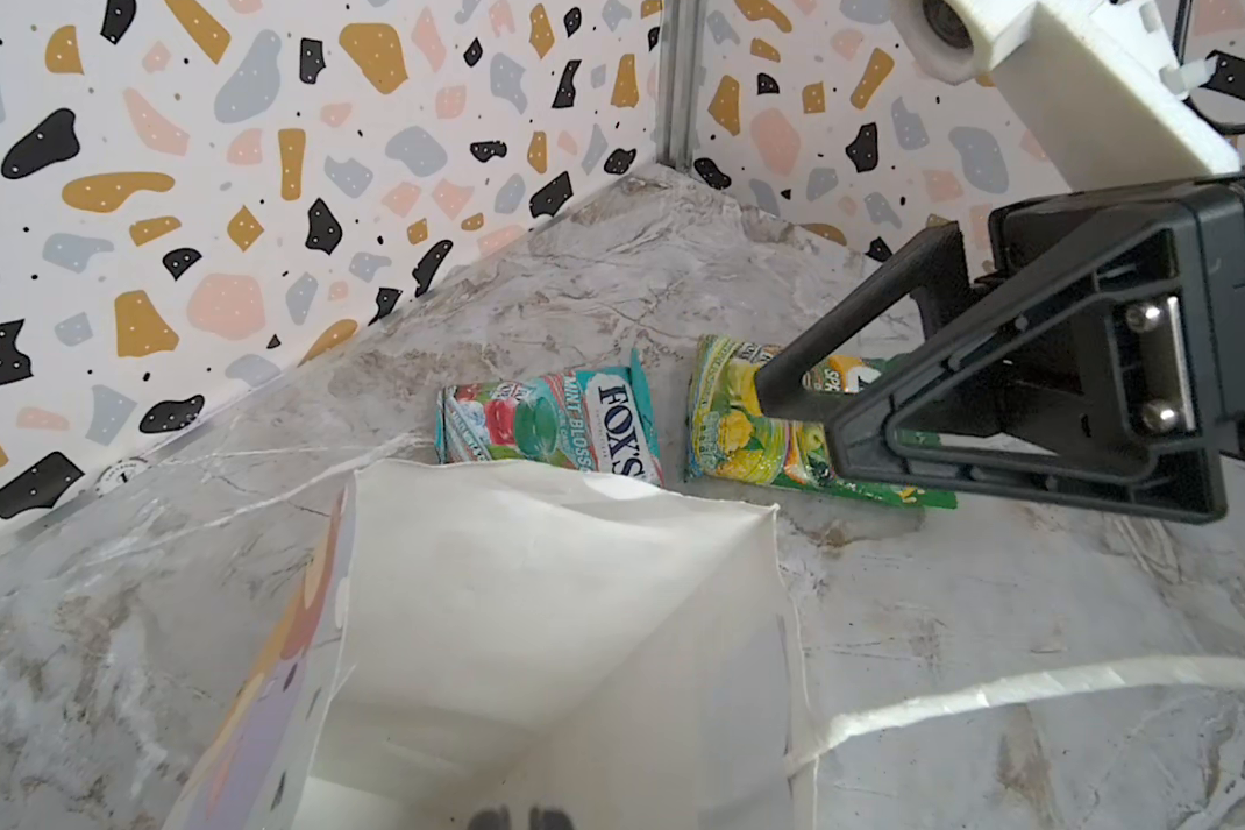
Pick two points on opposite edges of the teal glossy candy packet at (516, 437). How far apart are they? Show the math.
Actual size: about 14.5 cm
Opposite edges: (437, 450), (652, 416)
Size in the image = sqrt((652 - 437)^2 + (450 - 416)^2) = 218 px
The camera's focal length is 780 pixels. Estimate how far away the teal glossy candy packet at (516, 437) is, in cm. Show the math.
Depth = focal length * actual size / size in the image = 780 * 14.5 / 218 = 51.9 cm
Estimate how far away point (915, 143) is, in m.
0.672
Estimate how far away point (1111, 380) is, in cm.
17.3
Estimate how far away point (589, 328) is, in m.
0.635
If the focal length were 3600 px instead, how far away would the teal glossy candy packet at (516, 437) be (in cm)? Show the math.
Depth = focal length * actual size / size in the image = 3600 * 14.5 / 218 = 239.4 cm
